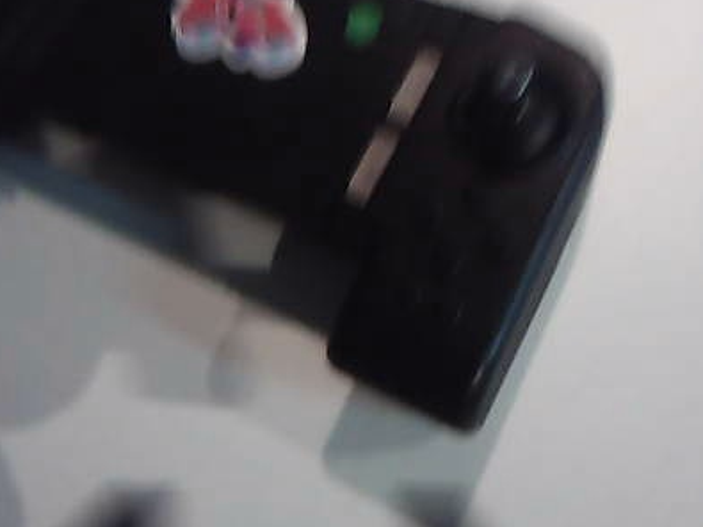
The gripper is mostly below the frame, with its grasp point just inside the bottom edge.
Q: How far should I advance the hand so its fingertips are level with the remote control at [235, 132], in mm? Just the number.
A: 136
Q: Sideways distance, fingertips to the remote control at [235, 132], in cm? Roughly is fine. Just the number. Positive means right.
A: -3
